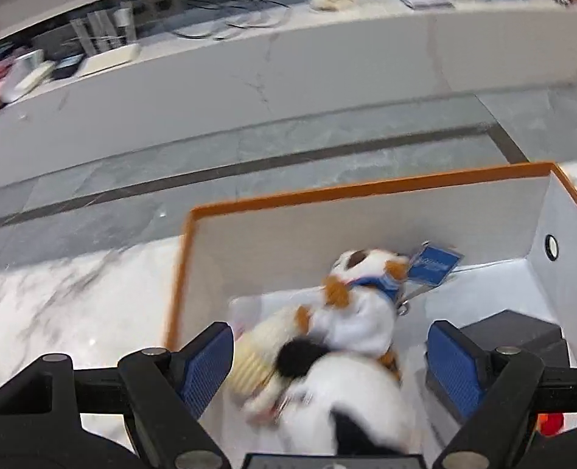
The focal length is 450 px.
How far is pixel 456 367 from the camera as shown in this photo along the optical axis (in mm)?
113

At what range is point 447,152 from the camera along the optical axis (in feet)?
3.850

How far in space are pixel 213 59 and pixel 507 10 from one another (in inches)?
36.27

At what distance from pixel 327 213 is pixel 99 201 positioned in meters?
1.129

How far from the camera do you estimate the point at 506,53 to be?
1.275m

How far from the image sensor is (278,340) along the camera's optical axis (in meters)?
0.284

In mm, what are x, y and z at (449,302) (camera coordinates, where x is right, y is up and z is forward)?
(137, -59, 371)

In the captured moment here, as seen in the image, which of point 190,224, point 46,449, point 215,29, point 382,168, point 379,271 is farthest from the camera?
point 215,29

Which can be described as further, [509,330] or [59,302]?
[59,302]

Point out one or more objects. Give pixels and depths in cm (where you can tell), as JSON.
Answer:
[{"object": "cream knitted toy", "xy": [258, 357], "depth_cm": 29.2}, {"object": "dark grey case", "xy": [514, 339]}, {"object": "white shirt", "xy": [362, 303], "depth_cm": 26.7}]

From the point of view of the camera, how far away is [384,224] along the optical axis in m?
0.350

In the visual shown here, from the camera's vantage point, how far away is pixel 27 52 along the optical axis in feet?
4.564

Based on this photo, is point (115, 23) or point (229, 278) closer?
point (229, 278)

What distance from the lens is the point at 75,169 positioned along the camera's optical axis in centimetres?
145.9

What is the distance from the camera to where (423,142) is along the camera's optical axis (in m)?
1.221

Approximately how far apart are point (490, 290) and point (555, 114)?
1168 mm

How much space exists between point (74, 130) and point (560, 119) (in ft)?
5.155

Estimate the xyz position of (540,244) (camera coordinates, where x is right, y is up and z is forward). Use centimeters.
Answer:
(22.0, -1.0, 35.6)
